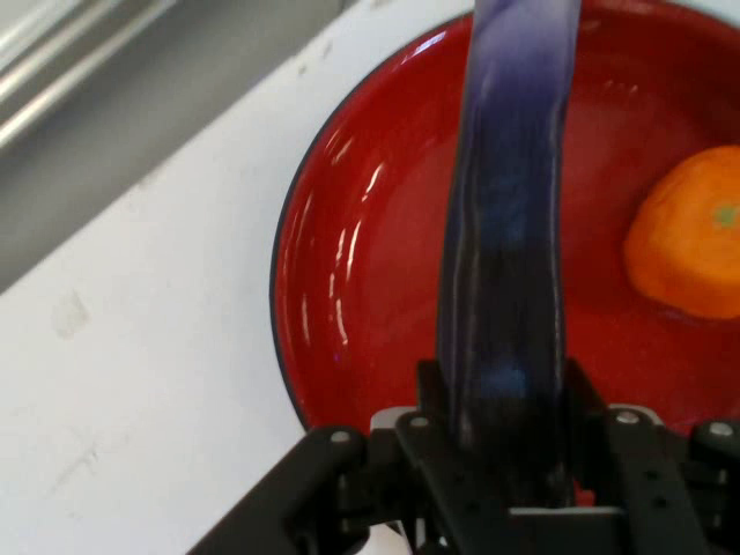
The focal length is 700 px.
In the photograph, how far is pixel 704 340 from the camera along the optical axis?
0.302m

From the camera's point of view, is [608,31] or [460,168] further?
[608,31]

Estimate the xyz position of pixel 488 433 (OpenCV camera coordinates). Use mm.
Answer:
(26, 35, 157)

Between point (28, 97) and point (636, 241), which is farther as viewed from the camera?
point (28, 97)

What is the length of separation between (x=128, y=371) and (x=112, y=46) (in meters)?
0.187

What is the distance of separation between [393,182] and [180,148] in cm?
12.2

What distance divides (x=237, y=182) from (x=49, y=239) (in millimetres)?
150

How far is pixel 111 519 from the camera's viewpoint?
34.7 cm

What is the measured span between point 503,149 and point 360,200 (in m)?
0.179

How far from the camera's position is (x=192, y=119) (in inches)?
16.94

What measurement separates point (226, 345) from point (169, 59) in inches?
7.33

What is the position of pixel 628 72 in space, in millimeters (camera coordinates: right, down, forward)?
(116, -93, 319)

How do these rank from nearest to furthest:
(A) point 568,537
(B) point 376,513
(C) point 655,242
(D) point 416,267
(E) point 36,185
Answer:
(A) point 568,537
(B) point 376,513
(C) point 655,242
(D) point 416,267
(E) point 36,185

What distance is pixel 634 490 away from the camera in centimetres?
10.7

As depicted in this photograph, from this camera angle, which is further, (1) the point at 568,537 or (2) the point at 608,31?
(2) the point at 608,31

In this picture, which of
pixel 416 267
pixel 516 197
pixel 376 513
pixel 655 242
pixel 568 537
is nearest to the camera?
pixel 568 537

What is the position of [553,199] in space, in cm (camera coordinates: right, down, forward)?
(4.3, -1.8, 16.6)

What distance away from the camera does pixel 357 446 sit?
0.436 feet

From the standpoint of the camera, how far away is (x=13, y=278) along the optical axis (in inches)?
16.80

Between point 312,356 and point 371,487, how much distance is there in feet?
0.609

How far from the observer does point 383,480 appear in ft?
0.440

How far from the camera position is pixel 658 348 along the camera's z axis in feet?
1.004

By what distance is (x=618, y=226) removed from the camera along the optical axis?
12.54 inches
